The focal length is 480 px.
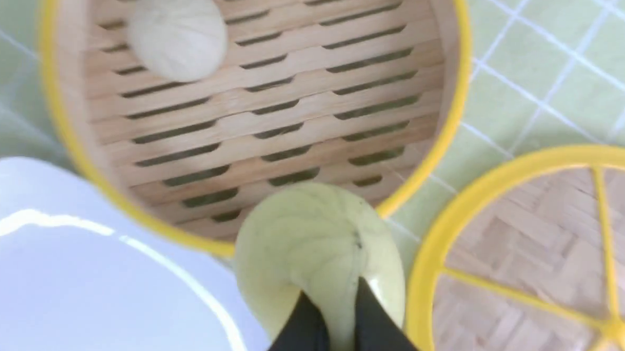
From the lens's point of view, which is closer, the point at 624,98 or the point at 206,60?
the point at 206,60

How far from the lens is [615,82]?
306mm

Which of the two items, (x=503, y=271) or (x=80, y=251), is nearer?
(x=503, y=271)

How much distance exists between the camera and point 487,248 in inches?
11.03

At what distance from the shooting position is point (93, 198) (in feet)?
0.929

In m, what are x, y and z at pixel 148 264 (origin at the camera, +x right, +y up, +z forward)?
(-0.100, -0.055, 0.293)

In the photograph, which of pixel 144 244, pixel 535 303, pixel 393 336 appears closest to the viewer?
pixel 393 336

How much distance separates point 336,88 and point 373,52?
2.9cm

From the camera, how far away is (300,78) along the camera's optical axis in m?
0.281

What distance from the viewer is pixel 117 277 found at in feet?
0.973

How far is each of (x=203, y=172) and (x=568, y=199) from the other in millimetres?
212

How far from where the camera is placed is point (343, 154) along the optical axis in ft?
0.917

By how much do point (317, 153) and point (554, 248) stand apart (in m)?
0.146

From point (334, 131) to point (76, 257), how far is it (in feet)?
0.585

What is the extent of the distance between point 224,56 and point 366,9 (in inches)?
3.41

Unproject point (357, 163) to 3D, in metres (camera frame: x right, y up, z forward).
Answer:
(0.027, 0.007, 0.279)

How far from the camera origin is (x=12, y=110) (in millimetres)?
312

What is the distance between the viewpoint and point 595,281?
0.265 metres

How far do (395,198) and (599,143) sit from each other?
153 mm

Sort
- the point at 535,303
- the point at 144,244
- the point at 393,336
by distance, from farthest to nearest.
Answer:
1. the point at 144,244
2. the point at 535,303
3. the point at 393,336

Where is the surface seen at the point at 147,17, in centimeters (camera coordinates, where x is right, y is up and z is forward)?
(-8.8, 8.4, 25.9)

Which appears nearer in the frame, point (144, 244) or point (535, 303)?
point (535, 303)

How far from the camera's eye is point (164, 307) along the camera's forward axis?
0.295 m
